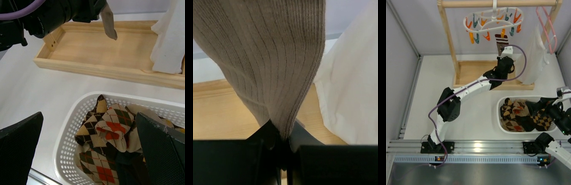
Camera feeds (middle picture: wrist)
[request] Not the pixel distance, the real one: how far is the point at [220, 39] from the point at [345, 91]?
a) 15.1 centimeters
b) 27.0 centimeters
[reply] b)
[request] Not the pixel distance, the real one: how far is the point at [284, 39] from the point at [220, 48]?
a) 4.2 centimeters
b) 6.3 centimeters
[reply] a)
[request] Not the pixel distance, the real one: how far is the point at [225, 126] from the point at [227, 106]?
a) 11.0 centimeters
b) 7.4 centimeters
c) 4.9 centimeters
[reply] c)
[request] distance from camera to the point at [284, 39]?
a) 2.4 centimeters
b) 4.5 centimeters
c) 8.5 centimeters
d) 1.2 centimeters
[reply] c)
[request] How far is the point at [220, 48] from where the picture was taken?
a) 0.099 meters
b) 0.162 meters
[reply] a)
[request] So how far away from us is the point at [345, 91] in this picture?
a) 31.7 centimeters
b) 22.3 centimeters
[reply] a)
